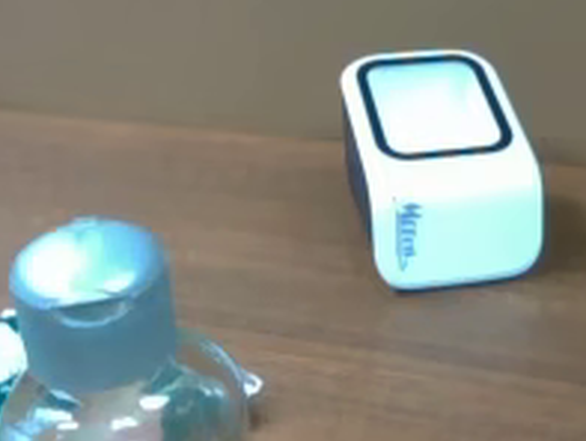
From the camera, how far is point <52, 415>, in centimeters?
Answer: 20.8 centimeters.
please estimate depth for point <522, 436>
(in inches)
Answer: 15.3 inches.
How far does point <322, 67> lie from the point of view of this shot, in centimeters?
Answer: 65.2 centimeters.
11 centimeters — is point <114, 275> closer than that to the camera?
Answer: No.
